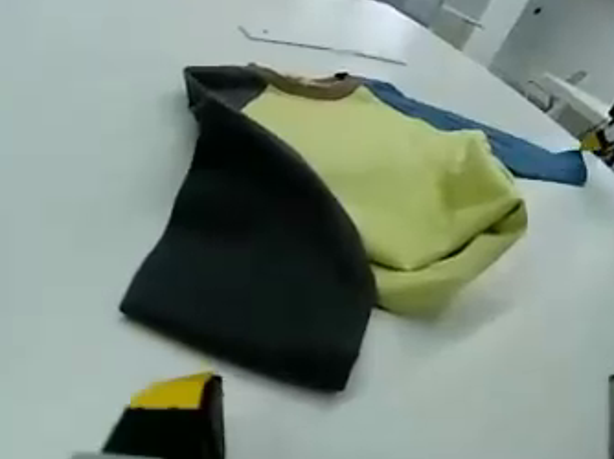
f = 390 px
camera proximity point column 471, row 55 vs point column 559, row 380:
Point column 559, row 380.
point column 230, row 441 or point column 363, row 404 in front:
Point column 230, row 441.
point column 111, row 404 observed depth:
12.9 centimeters.
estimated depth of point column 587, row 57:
363.6 centimeters.
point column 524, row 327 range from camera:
22.6 centimeters.
